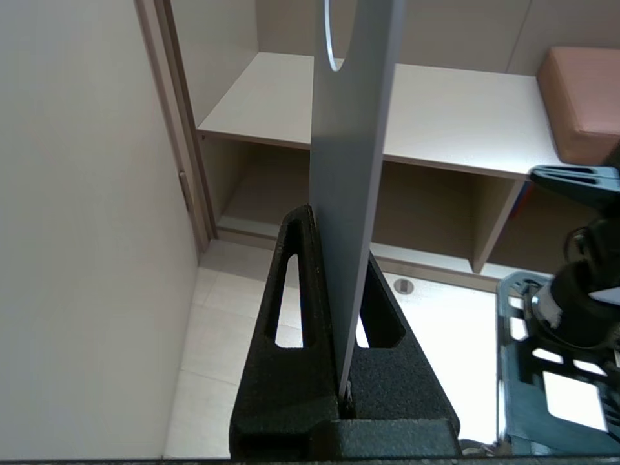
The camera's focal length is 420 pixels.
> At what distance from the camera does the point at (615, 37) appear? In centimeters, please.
114.6cm
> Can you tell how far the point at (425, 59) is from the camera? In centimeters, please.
126.8cm
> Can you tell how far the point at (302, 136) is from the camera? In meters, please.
1.039m
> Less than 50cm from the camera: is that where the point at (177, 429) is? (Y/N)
N
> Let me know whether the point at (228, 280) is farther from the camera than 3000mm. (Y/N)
N
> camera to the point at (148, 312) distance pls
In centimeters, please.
80.9cm
